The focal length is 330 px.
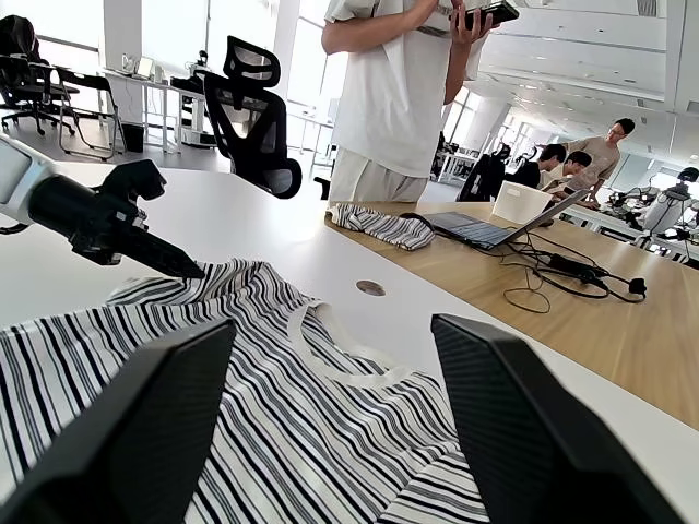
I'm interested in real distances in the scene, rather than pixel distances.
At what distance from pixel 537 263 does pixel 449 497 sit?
2.316ft

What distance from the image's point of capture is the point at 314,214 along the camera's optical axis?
701 mm

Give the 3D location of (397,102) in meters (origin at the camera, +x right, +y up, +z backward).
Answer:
(0.136, 0.499, -0.901)

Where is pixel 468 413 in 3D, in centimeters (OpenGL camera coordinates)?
(2.9, -3.1, -8.0)

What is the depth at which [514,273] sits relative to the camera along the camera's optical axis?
68.5 cm

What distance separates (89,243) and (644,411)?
57.6 cm

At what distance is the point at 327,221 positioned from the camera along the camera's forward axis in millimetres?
691

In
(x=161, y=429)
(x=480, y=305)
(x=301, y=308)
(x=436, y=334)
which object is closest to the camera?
(x=161, y=429)

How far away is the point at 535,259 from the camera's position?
809mm

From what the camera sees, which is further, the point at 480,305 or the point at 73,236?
the point at 480,305

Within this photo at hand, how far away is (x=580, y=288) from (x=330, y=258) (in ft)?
1.770

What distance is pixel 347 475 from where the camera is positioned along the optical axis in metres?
0.221

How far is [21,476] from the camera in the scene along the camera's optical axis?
6.91 inches

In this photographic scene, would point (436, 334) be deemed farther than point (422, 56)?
No

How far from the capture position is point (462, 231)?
0.849 metres

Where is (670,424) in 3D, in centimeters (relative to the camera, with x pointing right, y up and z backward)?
(34.5, -14.7, -34.7)

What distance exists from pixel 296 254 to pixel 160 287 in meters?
0.219

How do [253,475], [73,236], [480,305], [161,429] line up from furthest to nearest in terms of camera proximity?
[480,305] → [73,236] → [253,475] → [161,429]

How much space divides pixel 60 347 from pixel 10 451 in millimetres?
88

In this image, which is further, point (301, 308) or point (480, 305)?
point (480, 305)

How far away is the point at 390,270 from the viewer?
1.768 feet

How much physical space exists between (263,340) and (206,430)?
0.777 ft

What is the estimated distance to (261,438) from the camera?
0.758 feet
